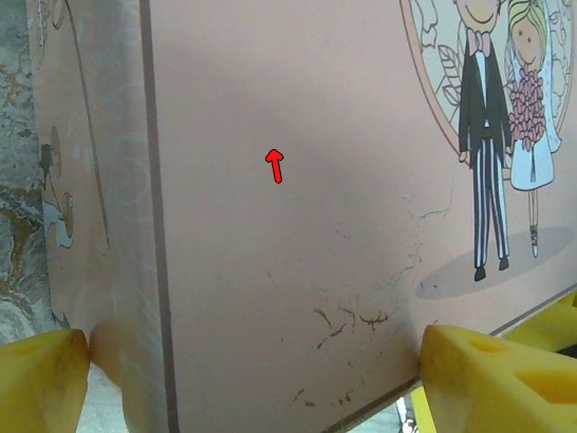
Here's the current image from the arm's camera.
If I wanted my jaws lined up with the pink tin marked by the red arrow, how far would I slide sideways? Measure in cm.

0.4 cm to the right

